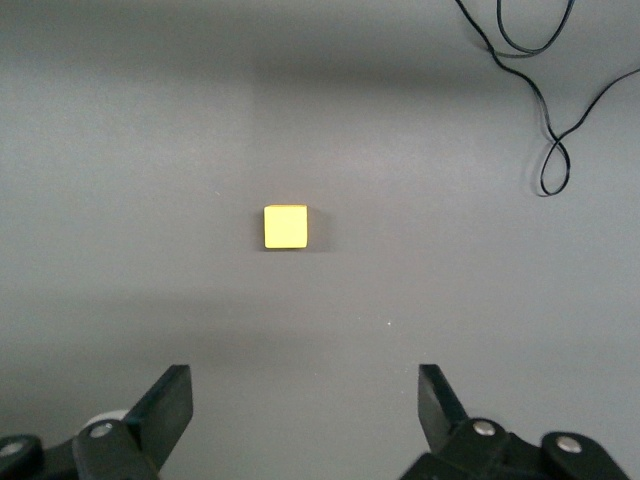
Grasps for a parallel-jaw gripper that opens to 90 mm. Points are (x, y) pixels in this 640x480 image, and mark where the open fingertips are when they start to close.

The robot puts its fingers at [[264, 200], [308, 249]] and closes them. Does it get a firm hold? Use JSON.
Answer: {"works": true}

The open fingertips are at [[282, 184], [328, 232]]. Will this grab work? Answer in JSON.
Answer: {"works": false, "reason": "slips"}

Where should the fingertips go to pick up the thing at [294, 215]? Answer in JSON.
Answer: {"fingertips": [[259, 224], [314, 225]]}

